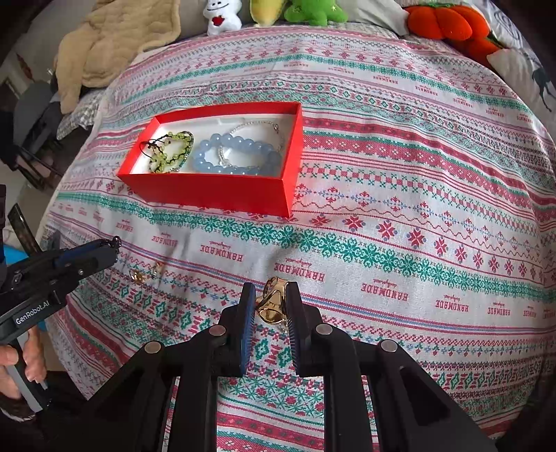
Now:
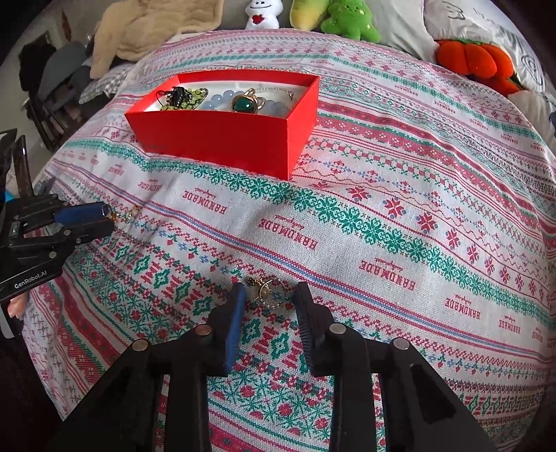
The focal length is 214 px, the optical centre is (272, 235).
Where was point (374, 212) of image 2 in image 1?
[369, 239]
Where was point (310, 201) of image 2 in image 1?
[313, 241]
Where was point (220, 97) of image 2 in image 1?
[207, 143]
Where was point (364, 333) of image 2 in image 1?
[370, 340]
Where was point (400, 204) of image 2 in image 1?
[392, 225]
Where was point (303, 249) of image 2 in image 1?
[313, 283]
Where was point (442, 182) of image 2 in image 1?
[430, 188]
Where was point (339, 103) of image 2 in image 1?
[323, 116]
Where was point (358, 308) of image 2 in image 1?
[363, 322]
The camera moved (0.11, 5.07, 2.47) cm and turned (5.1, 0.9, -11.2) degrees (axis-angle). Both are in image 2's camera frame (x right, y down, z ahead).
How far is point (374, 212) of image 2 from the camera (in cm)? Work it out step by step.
In image 1: (369, 239)
Lens distortion: too large to triangulate
Estimated depth ≈ 14.3 cm
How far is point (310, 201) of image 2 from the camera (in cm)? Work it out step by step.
In image 1: (313, 241)
Lens distortion: small
With the camera's turn undone = (313, 241) rotated by (-5.1, -0.9, 11.2) degrees = (306, 268)
Disparity in y = 268 - 201 = 67 px
Pixels from centre = 268 - 235 = 33 px
Depth = (focal length × move down - pixels from centre × move ahead) / disparity = (214 × 5.07 - 33 × 2.47) / 67 = (1084.98 - 81.51) / 67 = 1003.47 / 67 = 15.0 cm
